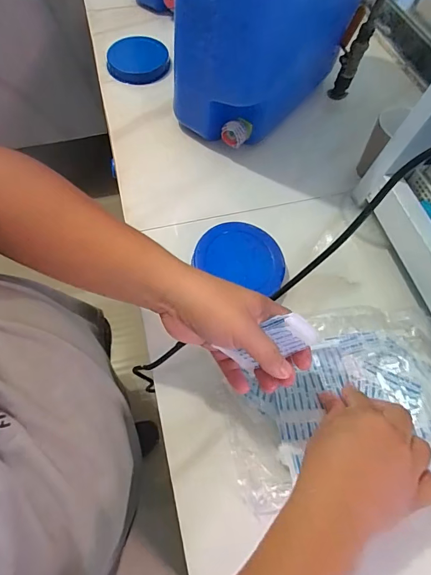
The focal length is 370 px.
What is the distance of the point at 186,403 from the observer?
0.451 meters

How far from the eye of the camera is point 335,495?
351mm

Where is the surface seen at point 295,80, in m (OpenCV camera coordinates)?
(0.115, -0.310, 0.518)

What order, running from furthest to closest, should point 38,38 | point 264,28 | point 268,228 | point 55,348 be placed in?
point 38,38, point 268,228, point 264,28, point 55,348

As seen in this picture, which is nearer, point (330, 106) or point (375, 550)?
point (375, 550)

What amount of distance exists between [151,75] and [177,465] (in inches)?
24.08

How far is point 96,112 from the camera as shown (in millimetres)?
1091

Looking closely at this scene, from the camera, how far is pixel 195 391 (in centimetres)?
45.6

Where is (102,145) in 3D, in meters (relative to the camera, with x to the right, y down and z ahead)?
(-0.409, -0.513, 1.213)

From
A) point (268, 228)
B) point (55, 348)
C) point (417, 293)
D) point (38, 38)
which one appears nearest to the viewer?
point (55, 348)

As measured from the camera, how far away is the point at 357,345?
481 millimetres

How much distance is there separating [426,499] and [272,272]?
9.99 inches

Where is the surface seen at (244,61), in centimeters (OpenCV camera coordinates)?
(3.4, -27.9, 41.8)

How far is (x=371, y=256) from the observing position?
54.9 cm

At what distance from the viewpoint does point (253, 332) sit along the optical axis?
0.323m

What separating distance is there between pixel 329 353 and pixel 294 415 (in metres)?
0.083

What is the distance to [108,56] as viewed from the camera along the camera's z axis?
0.624 metres

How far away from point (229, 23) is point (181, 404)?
17.19 inches

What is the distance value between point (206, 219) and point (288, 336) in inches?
9.82

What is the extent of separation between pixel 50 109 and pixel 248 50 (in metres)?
0.909

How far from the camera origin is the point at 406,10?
67.1 cm

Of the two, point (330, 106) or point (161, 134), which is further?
point (330, 106)
